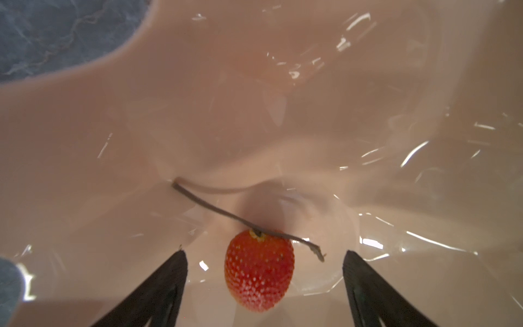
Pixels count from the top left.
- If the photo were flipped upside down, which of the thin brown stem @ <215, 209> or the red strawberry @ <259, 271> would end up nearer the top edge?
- the red strawberry
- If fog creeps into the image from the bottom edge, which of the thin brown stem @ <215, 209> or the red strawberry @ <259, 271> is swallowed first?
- the red strawberry
